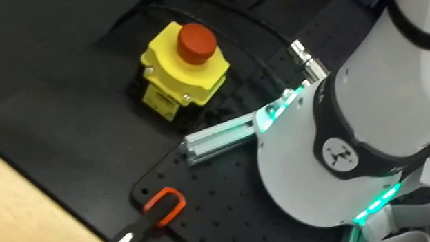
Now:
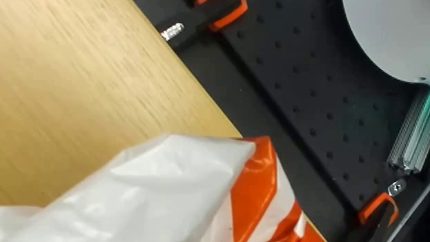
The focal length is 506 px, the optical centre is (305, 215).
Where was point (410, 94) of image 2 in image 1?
[338, 233]
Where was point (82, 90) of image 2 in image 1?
out of view
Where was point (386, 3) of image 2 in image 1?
[292, 176]
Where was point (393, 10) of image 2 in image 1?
[298, 180]
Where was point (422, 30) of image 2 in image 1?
[324, 190]
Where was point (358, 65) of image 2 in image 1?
[287, 222]
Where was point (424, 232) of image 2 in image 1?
out of view
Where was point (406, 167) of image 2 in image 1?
out of view
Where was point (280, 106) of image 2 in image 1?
out of view
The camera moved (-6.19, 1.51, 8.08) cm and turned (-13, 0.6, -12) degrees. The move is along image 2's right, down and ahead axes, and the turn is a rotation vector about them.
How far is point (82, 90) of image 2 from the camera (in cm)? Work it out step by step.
Match in image 1: out of view, so can't triangulate
Estimated depth ≈ 29.1 cm
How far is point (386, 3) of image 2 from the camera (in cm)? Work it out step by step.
Match in image 1: (292, 176)
Lens distortion: small
Corrected for the turn = (292, 176) rotated by (13, -0.6, 12) degrees = (307, 55)
Shift in x = 307 - 386 = -79 px
Pixels from centre = 307 - 305 = 2 px
Depth = (focal length · move right - pixels from centre · move ahead) / shift = (506 · (-6.19) - 2 · 8.08) / (-79) = (-3132.14 - 16.16) / (-79) = -3148.3 / (-79) = 39.9 cm
